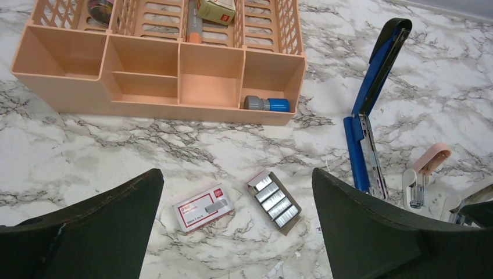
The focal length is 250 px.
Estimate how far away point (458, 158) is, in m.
0.44
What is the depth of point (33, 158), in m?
0.31
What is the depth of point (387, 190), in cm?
39.2
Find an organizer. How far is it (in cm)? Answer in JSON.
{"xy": [161, 67], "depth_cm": 33.9}
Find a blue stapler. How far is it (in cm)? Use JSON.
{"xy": [394, 34], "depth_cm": 32.1}
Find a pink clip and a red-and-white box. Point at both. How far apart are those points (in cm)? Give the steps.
Pink clip: at (439, 152), depth ≈ 36.0 cm
Red-and-white box: at (200, 209), depth ≈ 31.2 cm
Gap in the image plane ≈ 34.2 cm
Depth gap = 36.0 - 31.2 = 4.8 cm
Total distance = sqrt(gap in the image plane^2 + depth gap^2) = sqrt(34.2^2 + 4.8^2) = 34.5 cm
